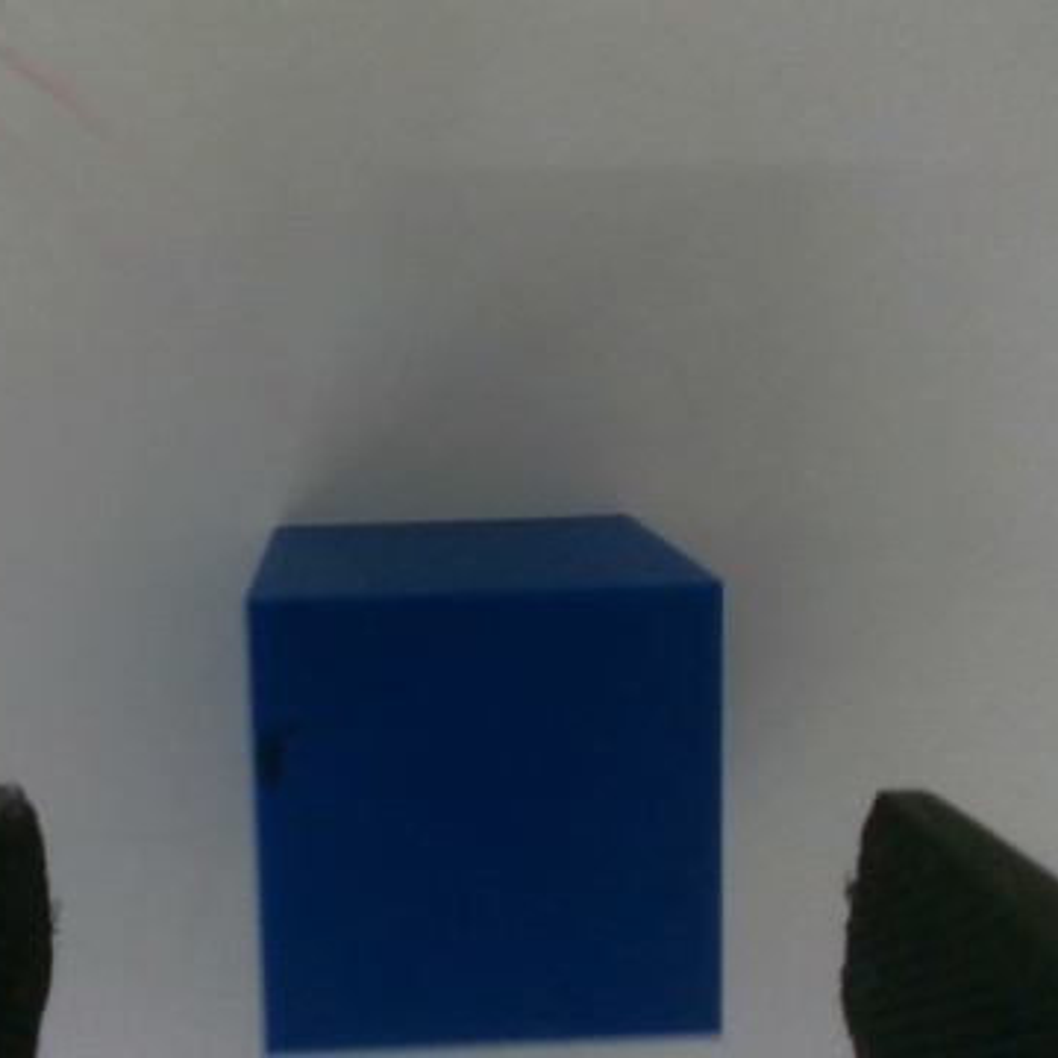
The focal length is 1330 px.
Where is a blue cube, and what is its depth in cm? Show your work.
Pixel: (489, 650)
Endpoints: (257, 790), (718, 774)
Size in the image = √((718 - 257)² + (790 - 774)²) = 461 px
Actual size ≈ 5.1 cm
Depth = focal length · actual size / size in the image = 1330 · 5.1 / 461 = 14.7 cm
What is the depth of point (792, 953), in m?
0.20
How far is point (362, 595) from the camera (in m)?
0.14
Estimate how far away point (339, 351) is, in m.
0.18
